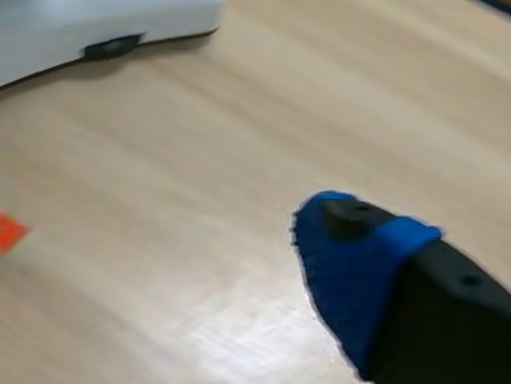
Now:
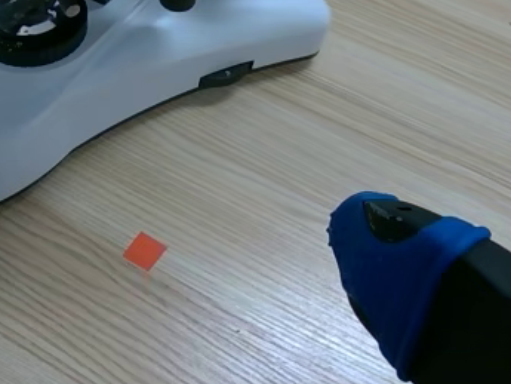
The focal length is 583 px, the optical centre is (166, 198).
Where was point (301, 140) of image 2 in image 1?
[190, 121]
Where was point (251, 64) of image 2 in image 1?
[140, 37]
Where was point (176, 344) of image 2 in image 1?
[30, 336]
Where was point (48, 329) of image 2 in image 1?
out of view
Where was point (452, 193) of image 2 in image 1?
[341, 184]
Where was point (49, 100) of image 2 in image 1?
out of view
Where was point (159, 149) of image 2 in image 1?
[34, 123]
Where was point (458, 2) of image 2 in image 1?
out of view
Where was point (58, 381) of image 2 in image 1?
out of view
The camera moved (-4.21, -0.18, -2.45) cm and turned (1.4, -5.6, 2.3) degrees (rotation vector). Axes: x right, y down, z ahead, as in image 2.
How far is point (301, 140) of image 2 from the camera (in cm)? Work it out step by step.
In image 1: (190, 121)
Lens distortion: small
Without the rotation = (190, 121) rotated by (-1.4, 5.6, -2.3) degrees = (244, 133)
Disparity in x = 244 - 301 = -57 px
Pixels from centre = 244 - 166 = 78 px
Depth = (focal length * move right - pixels from centre * move ahead) / disparity = (583 * (-4.21) - 78 * (-2.45)) / (-57) = (-2454.43 - (-191.1)) / (-57) = -2263.33 / (-57) = 39.7 cm
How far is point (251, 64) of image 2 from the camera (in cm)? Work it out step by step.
In image 1: (140, 37)
Lens distortion: small
Without the rotation = (140, 37) rotated by (-1.4, 5.6, -2.3) degrees = (191, 52)
Disparity in x = 191 - 251 = -60 px
Pixels from centre = 191 - 166 = 25 px
Depth = (focal length * move right - pixels from centre * move ahead) / disparity = (583 * (-4.21) - 25 * (-2.45)) / (-60) = (-2454.43 - (-61.25)) / (-60) = -2393.18 / (-60) = 39.9 cm
